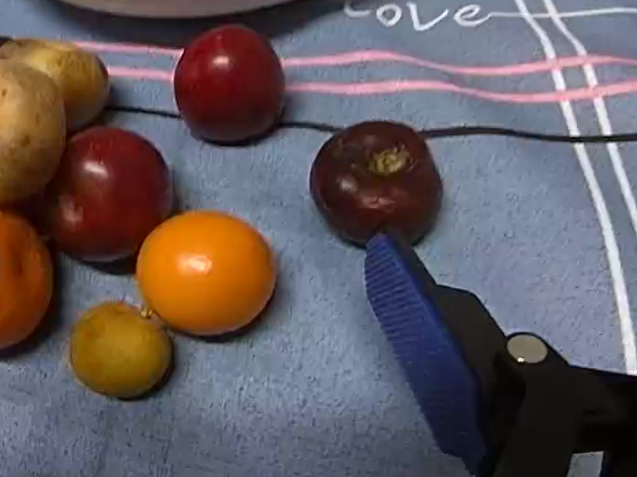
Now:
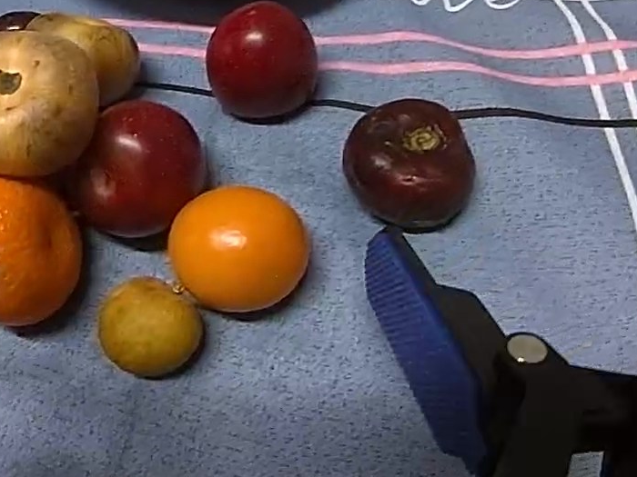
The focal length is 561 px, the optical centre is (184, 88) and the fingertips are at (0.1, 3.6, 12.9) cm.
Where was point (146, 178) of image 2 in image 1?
[113, 204]
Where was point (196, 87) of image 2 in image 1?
[165, 111]
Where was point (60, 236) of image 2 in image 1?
[31, 261]
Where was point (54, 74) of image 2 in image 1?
[21, 103]
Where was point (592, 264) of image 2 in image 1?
[562, 281]
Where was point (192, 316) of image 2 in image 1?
[161, 339]
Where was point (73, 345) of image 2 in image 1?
[46, 368]
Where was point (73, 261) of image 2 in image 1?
[44, 285]
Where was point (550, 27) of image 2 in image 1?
[519, 44]
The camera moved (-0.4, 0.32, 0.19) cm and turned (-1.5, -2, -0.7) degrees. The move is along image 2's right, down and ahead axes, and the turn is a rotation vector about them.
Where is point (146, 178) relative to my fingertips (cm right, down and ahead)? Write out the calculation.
Match in image 1: (113, 204)
Lens distortion: small
With the camera's turn undone = (113, 204) rotated by (1.5, 2, 0.7) degrees = (132, 188)
Disparity in x = 132 - 146 = -14 px
Pixels from centre = 132 - 184 = -52 px
Depth = (focal length * move right - pixels from centre * move ahead) / disparity = (561 * (-0.4) - (-52) * 0.19) / (-14) = (-224.4 - (-9.88)) / (-14) = -214.52 / (-14) = 15.3 cm
Right of the camera = (x - centre x) * depth / focal length = (146 - 184) * 15.3 / 561 = -1.0 cm
Down from the camera = (y - centre y) * depth / focal length = (178 - 88) * 15.3 / 561 = 2.5 cm
Offset = (right, down, depth) - fingertips = (-1.0, 2.5, 15.3) - (0.1, 3.6, 12.9) = (-1.1, -1.1, 2.4) cm
Between the fingers? no
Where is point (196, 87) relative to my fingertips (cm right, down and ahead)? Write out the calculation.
Match in image 1: (165, 111)
Lens distortion: too large to triangulate
Depth ~ 21.5 cm
Right of the camera = (x - centre x) * depth / focal length = (196 - 184) * 21.5 / 561 = 0.5 cm
Down from the camera = (y - centre y) * depth / focal length = (87 - 88) * 21.5 / 561 = 0.0 cm
Offset = (right, down, depth) - fingertips = (0.5, 0.0, 21.5) - (0.1, 3.6, 12.9) = (0.4, -3.6, 8.6) cm
Between the fingers? no
